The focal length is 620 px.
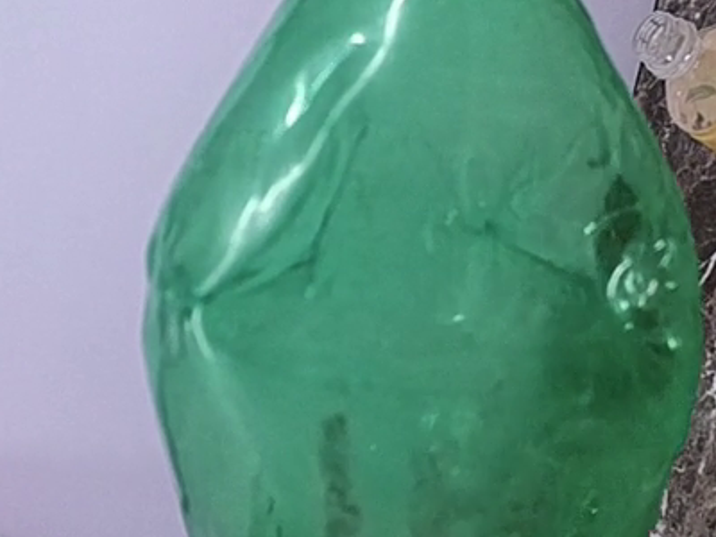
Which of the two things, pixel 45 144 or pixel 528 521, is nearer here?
pixel 528 521

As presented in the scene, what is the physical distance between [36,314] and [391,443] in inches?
23.30

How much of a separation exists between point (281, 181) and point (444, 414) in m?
0.024

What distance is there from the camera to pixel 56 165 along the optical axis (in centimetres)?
54.5

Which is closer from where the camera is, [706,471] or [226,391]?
[226,391]

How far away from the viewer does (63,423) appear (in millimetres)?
558

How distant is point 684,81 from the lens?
24.9 centimetres

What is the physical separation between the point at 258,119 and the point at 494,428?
0.116ft

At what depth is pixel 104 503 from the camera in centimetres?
57.0

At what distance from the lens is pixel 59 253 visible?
55.1 centimetres

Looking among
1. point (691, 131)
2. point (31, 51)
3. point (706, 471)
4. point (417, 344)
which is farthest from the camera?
point (31, 51)

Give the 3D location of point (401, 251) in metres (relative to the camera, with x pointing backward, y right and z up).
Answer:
(-0.051, 0.004, 0.001)

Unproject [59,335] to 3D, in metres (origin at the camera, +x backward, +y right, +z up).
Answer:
(-0.554, -0.293, -0.067)

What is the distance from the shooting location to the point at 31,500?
1.814ft

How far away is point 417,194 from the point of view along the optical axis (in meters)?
0.052

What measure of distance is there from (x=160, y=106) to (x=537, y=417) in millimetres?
578

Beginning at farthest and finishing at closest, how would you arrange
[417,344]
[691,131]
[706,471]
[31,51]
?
[31,51], [706,471], [691,131], [417,344]

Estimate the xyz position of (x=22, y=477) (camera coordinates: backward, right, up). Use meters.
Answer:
(-0.550, -0.350, -0.218)

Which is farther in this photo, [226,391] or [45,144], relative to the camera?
[45,144]

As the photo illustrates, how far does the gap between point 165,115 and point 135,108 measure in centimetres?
3.2

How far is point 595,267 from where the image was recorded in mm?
54

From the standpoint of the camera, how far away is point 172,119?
0.566m

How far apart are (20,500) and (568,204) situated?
67.1cm
